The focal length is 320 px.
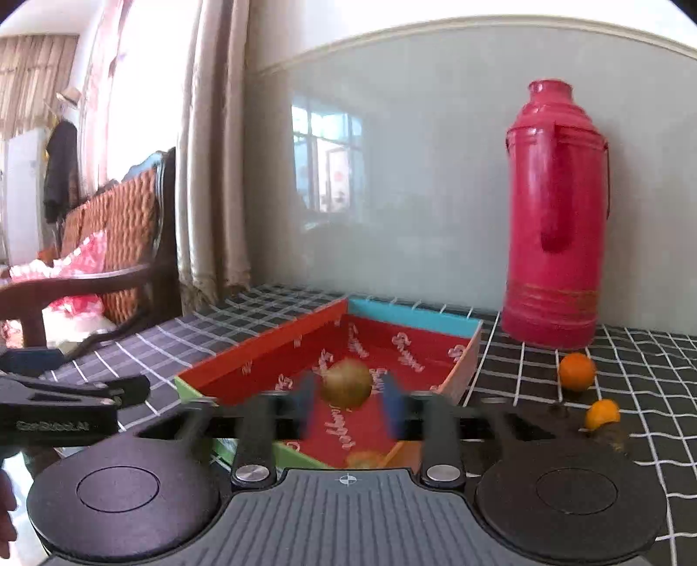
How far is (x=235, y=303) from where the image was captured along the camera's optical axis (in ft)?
1.933

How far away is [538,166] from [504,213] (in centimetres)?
18.9

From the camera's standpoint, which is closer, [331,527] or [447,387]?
[331,527]

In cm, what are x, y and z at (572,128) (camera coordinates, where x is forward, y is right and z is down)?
(27.9, 27.0, -20.5)

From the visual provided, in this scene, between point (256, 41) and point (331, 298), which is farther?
point (256, 41)

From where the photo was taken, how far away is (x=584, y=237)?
1.033ft

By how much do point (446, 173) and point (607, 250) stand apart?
12.31 inches

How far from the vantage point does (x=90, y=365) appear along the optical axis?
328 mm

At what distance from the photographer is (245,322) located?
0.491 metres

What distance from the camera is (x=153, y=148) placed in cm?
105.3

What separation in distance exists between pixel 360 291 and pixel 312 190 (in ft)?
0.786

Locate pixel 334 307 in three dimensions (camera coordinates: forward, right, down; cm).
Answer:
(37.6, -1.4, 0.8)

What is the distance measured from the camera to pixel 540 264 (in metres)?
0.354

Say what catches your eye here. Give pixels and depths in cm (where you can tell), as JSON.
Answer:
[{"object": "box", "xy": [414, 320], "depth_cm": 35.3}, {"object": "small brownish-green fruit", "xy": [346, 383]}, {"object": "dark fruit", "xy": [612, 436]}, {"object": "red flask", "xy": [556, 217], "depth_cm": 31.2}]

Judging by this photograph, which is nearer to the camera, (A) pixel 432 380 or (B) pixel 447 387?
(B) pixel 447 387

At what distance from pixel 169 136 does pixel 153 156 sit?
17.2cm

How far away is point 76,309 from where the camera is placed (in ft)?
2.697

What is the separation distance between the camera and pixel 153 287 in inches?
29.21
